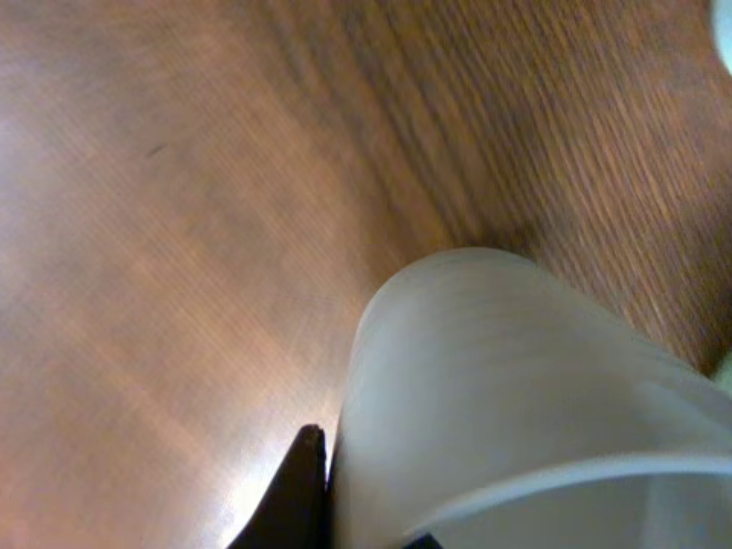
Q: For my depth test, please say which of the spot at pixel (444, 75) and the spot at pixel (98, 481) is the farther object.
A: The spot at pixel (98, 481) is farther.
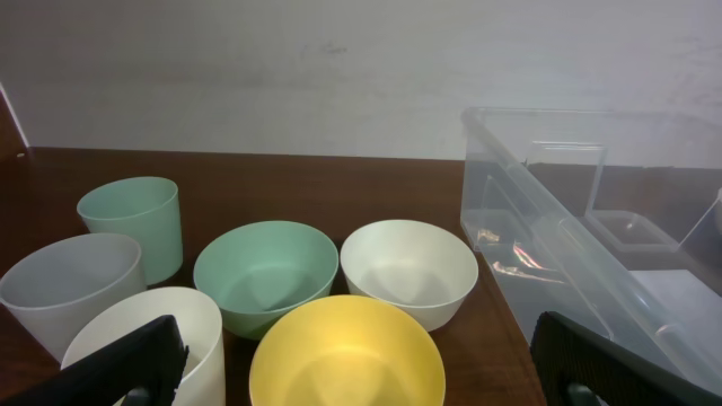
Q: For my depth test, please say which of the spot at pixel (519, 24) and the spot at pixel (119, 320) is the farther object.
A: The spot at pixel (519, 24) is farther.
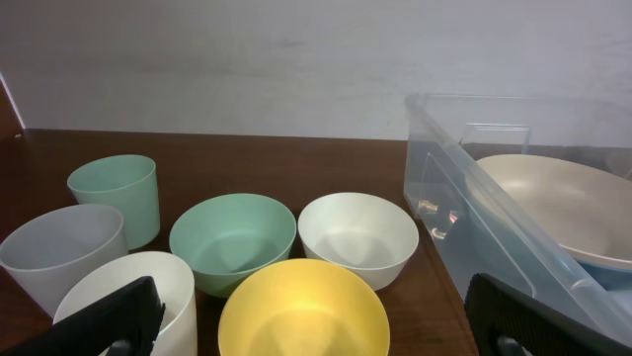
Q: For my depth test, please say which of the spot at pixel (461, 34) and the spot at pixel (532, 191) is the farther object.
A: The spot at pixel (461, 34) is farther.
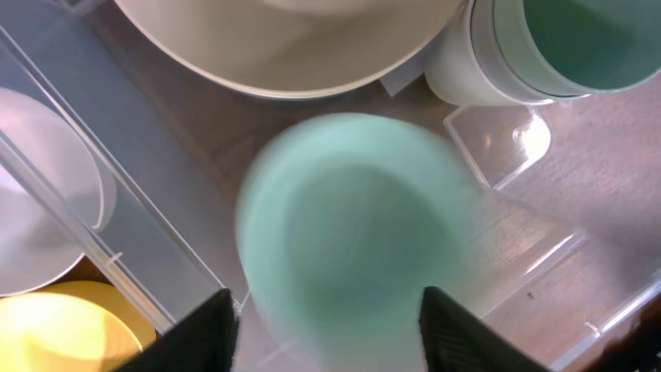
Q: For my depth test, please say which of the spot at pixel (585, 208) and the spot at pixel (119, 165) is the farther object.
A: The spot at pixel (585, 208) is farther.
